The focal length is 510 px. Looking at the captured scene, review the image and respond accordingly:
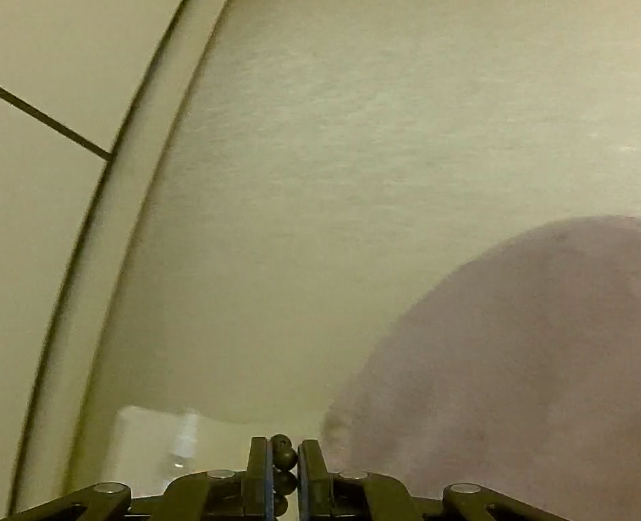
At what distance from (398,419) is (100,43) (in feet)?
1.913

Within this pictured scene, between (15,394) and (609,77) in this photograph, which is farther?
(15,394)

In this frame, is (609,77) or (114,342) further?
(114,342)

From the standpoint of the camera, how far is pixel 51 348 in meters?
0.555

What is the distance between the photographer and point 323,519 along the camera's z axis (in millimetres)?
82

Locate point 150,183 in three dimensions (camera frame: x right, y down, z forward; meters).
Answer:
(-0.226, -0.107, 0.662)

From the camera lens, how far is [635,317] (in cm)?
30.9

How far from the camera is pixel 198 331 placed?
531 millimetres

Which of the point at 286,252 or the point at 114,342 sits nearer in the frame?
the point at 286,252

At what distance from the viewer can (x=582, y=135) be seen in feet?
1.348

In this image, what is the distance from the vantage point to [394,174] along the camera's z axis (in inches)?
19.32

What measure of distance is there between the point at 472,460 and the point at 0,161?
1.834 ft

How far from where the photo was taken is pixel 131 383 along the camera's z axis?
1.812ft

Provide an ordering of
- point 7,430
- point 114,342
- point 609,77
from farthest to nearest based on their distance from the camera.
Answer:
1. point 114,342
2. point 7,430
3. point 609,77

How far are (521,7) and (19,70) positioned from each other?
0.570m

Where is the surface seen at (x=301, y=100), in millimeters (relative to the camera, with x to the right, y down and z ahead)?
(-19, -188, 584)

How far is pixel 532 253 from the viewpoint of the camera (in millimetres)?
367

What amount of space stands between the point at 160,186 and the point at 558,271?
498mm

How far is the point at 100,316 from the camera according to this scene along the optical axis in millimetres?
587

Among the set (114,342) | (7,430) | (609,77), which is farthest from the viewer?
(114,342)

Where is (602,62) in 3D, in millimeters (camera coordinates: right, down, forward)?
(275, -200, 423)

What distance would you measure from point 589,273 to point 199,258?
1.324ft
